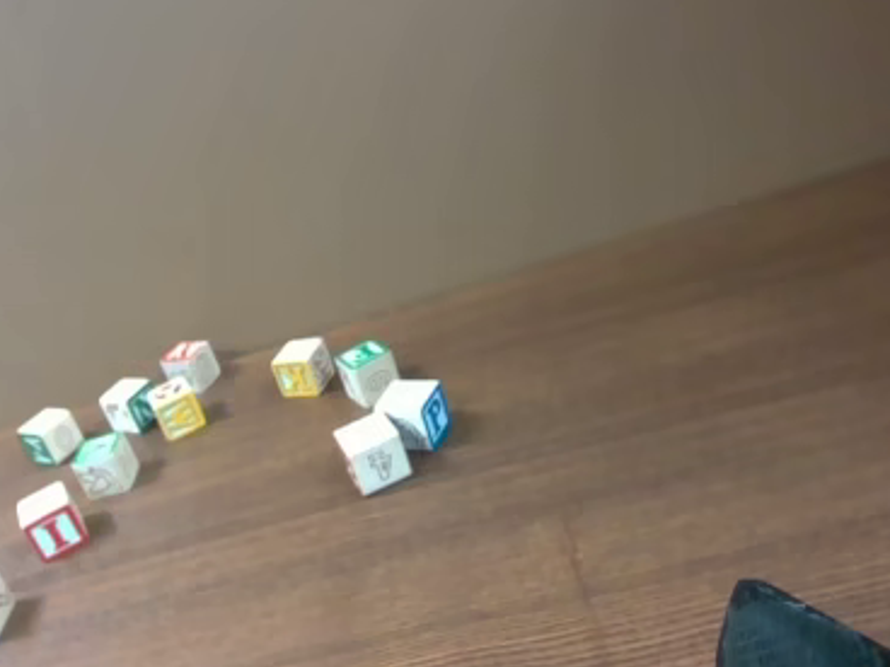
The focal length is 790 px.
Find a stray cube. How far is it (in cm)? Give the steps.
Position in the image: (368, 441)
Edge pixels: (359, 419), (389, 485)
Apparent size = √((389 − 359)² + (485 − 419)²) = 72 px
Actual size ≈ 3.9 cm
Depth = focal length × actual size ÷ apparent size = 790 × 3.9 ÷ 72 = 42.8 cm
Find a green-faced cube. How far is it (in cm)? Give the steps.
Position in the image: (368, 368)
Edge pixels: (345, 391), (388, 348)
Apparent size = √((388 − 345)² + (391 − 348)²) = 61 px
Actual size ≈ 4.0 cm
Depth = focal length × actual size ÷ apparent size = 790 × 4.0 ÷ 61 = 51.8 cm
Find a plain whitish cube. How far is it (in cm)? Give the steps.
Position in the image: (105, 465)
Edge pixels: (77, 480), (134, 452)
Apparent size = √((134 − 77)² + (480 − 452)²) = 64 px
Actual size ≈ 3.9 cm
Depth = focal length × actual size ÷ apparent size = 790 × 3.9 ÷ 64 = 48.1 cm
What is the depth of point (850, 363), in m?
0.40
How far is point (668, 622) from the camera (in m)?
0.30
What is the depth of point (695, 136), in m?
0.59
